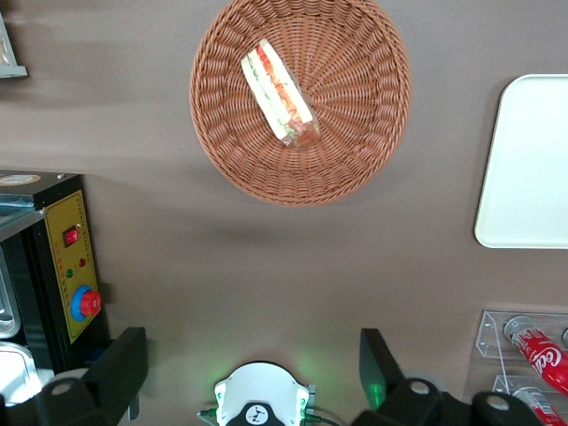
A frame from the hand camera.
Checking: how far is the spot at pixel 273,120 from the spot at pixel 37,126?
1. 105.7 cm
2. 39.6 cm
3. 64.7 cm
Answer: 2. 39.6 cm
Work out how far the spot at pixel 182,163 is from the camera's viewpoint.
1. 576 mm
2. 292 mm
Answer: 1. 576 mm
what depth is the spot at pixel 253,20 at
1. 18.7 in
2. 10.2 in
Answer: 1. 18.7 in
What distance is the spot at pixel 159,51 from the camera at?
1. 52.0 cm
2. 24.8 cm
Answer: 1. 52.0 cm
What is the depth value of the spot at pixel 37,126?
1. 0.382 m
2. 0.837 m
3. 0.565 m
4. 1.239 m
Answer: 3. 0.565 m
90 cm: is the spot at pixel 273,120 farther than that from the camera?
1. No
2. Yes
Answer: 1. No
